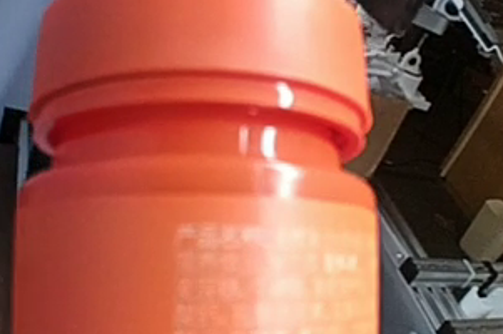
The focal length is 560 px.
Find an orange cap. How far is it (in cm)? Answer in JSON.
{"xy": [221, 19], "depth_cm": 6.2}
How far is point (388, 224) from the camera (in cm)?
81.4
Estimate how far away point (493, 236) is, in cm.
227.9
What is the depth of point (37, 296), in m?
0.06
